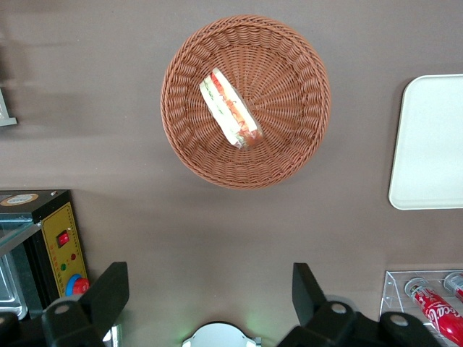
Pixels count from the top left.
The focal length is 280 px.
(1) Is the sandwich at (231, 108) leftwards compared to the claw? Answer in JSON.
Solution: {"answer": false}
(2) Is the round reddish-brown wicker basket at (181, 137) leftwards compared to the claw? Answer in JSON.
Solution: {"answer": true}
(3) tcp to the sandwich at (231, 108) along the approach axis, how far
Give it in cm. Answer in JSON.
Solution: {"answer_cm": 30.5}
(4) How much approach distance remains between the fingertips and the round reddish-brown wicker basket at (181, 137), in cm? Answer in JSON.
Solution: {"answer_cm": 36.9}
